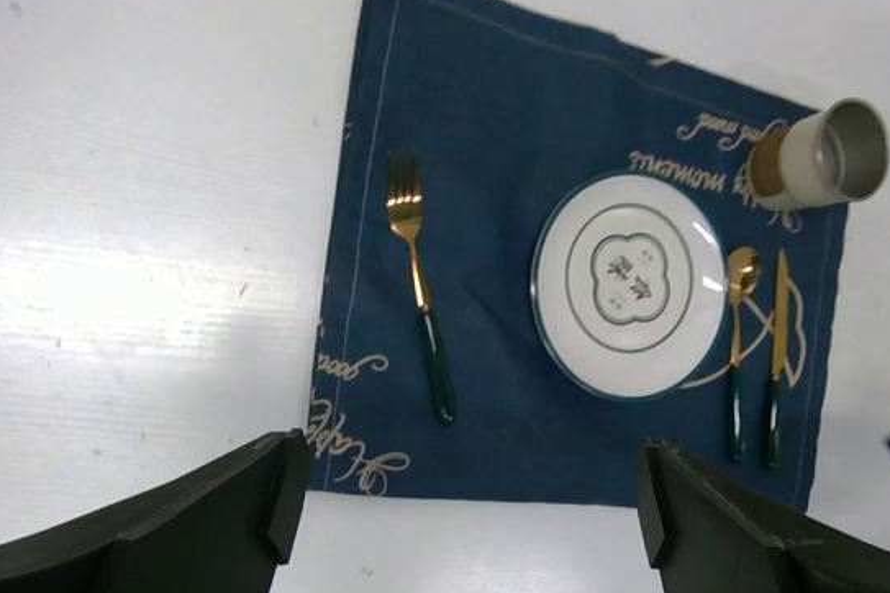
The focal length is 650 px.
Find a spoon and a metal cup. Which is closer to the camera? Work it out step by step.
Spoon: pixel (736, 390), depth ≈ 55.7 cm
Metal cup: pixel (818, 153), depth ≈ 47.8 cm
Depths: 47.8 < 55.7
Closer: metal cup
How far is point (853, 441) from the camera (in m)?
0.62
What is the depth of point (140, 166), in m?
0.39
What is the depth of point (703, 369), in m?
0.55
